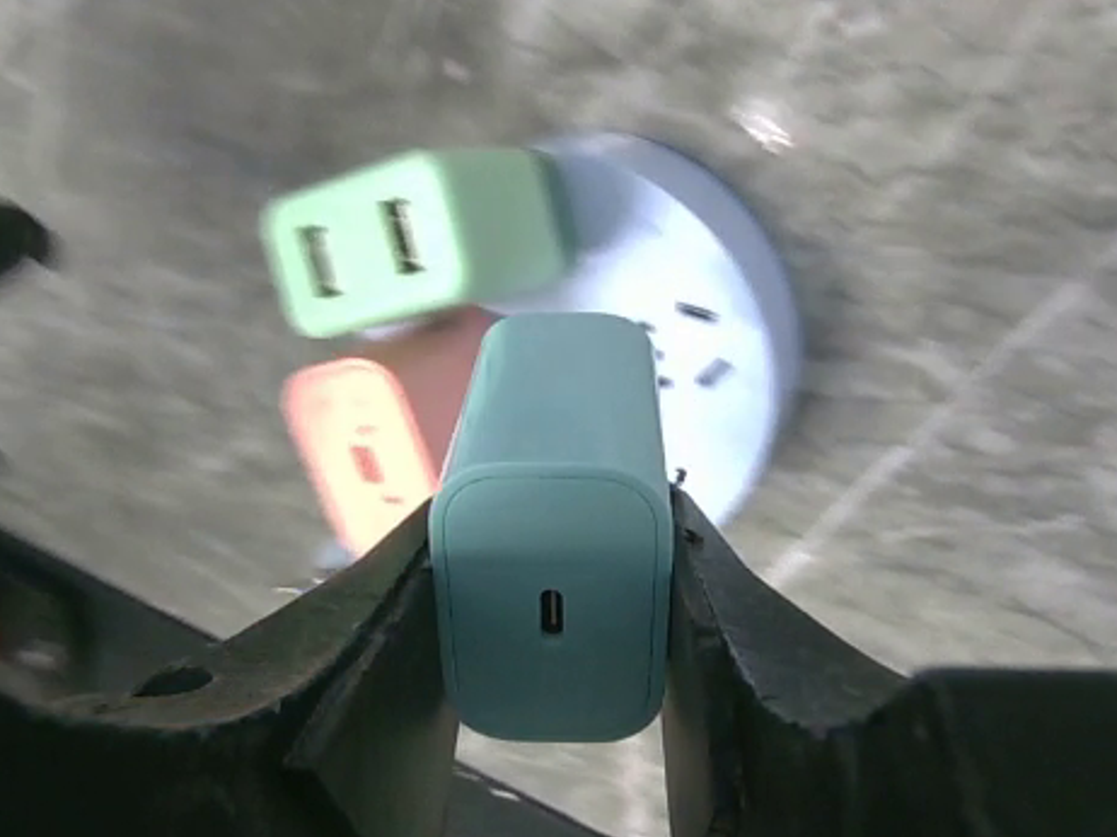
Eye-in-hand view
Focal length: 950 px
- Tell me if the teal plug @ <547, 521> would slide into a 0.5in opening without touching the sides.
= no
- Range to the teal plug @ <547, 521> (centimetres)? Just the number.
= 10.5
